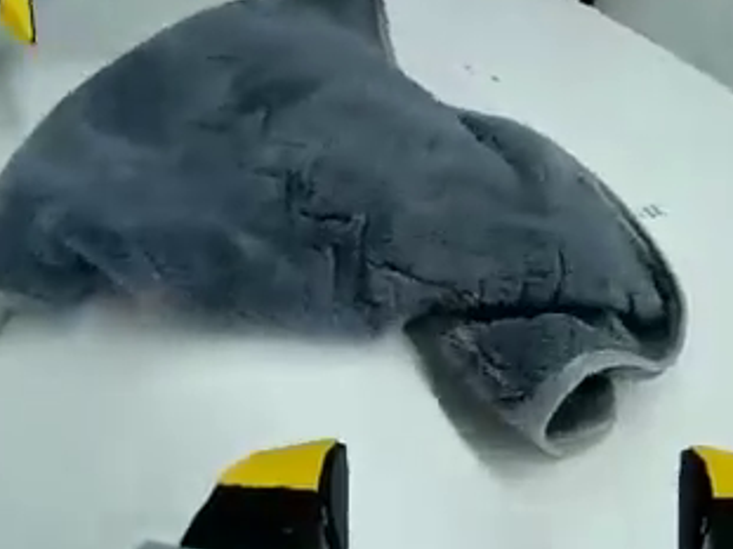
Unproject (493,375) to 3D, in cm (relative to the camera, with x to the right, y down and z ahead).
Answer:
(4.4, 3.7, 17.2)

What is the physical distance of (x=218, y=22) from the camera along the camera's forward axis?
0.949ft

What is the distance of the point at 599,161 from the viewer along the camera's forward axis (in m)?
0.350

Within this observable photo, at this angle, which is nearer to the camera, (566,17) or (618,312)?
(618,312)

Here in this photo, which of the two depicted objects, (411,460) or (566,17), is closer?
(411,460)

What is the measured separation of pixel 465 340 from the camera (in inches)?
7.19

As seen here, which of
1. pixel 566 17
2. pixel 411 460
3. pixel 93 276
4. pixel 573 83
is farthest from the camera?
pixel 566 17

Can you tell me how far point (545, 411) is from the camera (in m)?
0.157

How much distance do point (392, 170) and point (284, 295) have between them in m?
0.074

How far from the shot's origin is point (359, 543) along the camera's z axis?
0.145 metres

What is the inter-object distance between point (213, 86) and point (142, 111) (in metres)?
0.045

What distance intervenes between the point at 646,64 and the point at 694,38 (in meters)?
1.932

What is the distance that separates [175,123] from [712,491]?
0.273 metres

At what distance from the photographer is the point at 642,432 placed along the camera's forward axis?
7.11 inches

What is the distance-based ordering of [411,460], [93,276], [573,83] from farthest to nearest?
[573,83], [93,276], [411,460]

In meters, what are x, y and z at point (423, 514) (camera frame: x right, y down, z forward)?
(0.014, 0.081, 0.154)

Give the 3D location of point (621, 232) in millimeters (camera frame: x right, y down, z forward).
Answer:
(121, -19, 215)

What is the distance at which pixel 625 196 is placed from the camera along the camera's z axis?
1.040 ft

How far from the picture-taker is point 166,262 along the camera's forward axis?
19.1 centimetres

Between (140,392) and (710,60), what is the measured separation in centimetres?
265.0

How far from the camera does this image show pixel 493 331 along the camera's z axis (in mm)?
179

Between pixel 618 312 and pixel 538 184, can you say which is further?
pixel 538 184

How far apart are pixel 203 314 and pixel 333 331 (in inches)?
2.19
